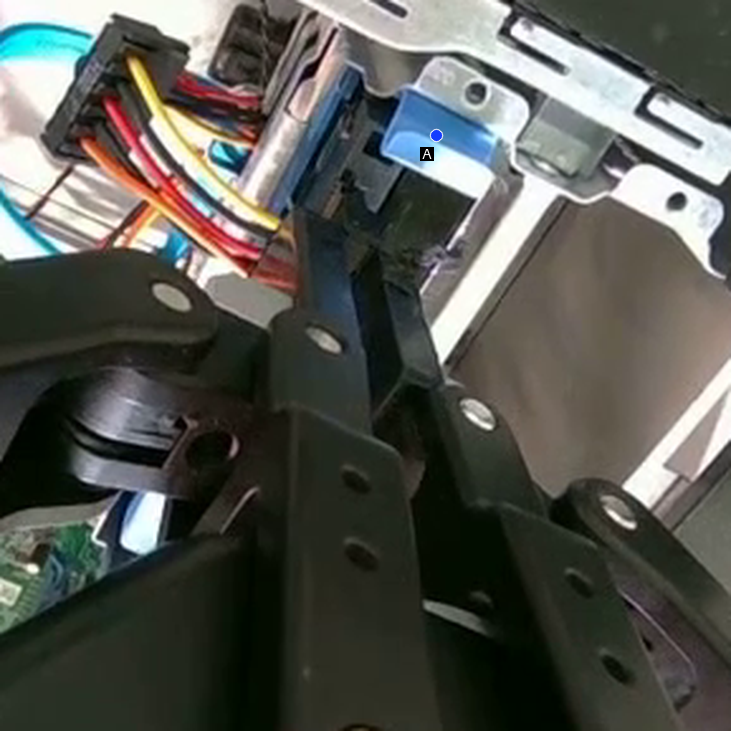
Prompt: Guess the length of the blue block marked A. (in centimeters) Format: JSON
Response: {"estimate_cm": 1.6}

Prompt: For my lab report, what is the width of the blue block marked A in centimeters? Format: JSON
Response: {"estimate_cm": 1.0}

